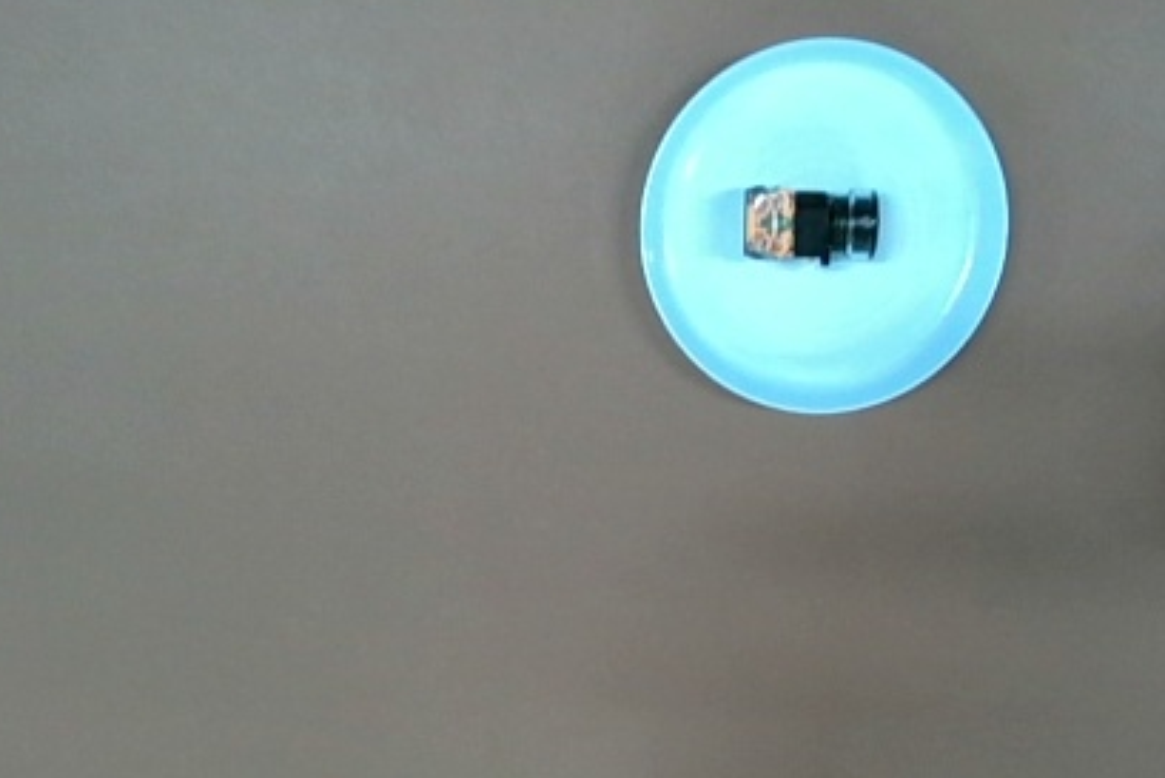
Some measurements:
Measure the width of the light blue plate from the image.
Around 184 mm.
